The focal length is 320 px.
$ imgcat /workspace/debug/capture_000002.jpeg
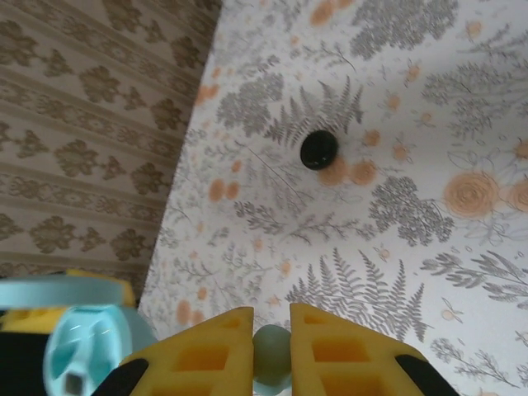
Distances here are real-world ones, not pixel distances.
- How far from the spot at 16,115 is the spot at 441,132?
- 606 mm
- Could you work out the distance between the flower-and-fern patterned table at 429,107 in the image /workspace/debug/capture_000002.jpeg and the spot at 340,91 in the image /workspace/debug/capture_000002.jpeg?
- 115 mm
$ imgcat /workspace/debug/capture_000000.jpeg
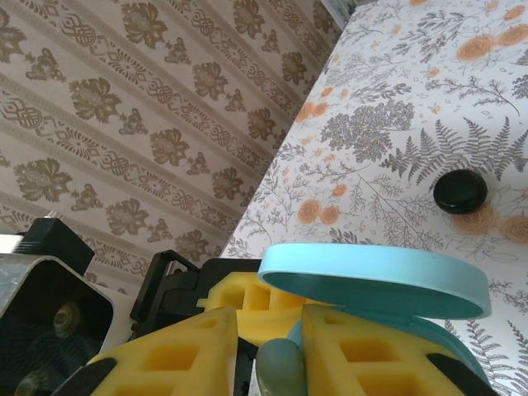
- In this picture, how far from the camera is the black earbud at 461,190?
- 326 mm
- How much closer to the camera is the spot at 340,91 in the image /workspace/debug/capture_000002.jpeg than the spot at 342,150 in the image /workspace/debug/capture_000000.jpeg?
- 96 mm
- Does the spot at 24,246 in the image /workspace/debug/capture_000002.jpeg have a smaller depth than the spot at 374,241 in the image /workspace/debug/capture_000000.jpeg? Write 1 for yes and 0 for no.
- 0
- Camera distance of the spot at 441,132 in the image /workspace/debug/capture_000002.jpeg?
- 306 mm
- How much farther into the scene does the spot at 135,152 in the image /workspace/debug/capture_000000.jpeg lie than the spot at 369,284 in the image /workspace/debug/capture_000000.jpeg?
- 435 mm
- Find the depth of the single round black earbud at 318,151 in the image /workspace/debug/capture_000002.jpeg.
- 378 mm
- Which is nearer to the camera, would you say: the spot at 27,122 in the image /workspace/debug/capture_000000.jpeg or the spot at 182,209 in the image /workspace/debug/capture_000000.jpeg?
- The spot at 27,122 in the image /workspace/debug/capture_000000.jpeg
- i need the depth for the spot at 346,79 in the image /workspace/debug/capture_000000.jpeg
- 566 mm
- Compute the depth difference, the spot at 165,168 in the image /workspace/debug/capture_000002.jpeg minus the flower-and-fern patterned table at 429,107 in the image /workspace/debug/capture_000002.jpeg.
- 378 mm
